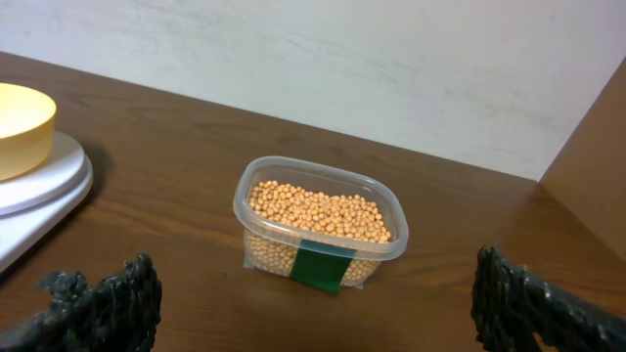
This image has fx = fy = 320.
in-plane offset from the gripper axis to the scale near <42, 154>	left: 232 millimeters and down: 26 millimeters
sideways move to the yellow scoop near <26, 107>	left: 276 millimeters
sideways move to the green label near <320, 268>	right: 8 millimeters
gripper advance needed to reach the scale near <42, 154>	179 millimeters
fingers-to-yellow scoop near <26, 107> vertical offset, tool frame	up: 4 millimeters
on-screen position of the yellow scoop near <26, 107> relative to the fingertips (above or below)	above
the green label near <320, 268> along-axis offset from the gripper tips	147 millimeters
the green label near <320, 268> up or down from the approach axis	down
